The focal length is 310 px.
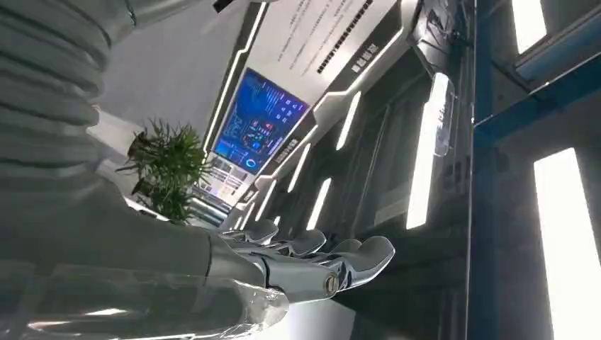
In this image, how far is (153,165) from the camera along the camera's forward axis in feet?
8.890
